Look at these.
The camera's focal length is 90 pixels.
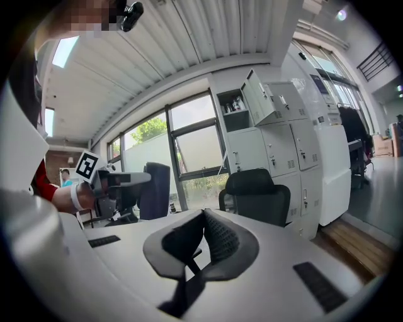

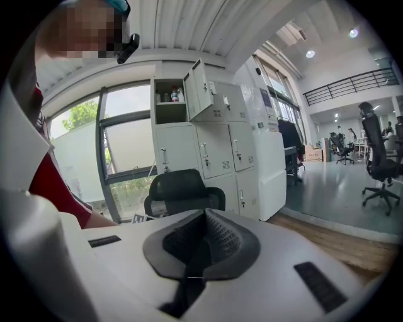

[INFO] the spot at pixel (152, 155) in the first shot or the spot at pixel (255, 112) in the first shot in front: the spot at pixel (255, 112) in the first shot
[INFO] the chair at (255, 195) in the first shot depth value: 62 cm
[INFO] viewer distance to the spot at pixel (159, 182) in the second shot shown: 55 cm
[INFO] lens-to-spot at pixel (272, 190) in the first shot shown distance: 54 cm
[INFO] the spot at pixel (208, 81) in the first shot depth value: 130 cm
